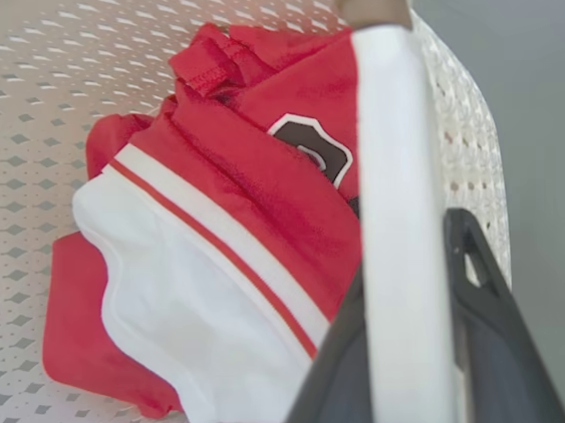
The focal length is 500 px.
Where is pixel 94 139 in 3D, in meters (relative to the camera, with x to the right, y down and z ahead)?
(-0.089, -0.035, 0.265)

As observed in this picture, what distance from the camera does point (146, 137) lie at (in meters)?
0.209

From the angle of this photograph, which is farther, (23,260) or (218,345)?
(23,260)

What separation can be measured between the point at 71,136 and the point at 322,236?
165 millimetres

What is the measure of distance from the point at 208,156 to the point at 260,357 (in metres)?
0.076

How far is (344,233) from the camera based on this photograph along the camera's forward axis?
17.3cm

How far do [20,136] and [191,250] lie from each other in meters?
0.133

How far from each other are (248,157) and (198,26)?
2.44 inches

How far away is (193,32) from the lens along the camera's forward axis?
211 millimetres

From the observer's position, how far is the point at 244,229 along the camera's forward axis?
178 millimetres

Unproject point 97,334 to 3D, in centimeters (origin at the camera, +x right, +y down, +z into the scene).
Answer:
(-8.0, 5.4, 24.6)

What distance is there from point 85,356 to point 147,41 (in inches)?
5.70

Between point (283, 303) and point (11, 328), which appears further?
point (11, 328)

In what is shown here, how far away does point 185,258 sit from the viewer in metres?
0.190

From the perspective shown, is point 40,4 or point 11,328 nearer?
point 40,4

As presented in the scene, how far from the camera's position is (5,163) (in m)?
0.271

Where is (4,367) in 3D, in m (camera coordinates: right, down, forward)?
(-0.132, 0.075, 0.277)

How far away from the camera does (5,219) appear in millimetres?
276

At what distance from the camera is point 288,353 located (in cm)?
17.2

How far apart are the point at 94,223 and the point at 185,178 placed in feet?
0.167

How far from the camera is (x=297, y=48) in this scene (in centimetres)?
18.0
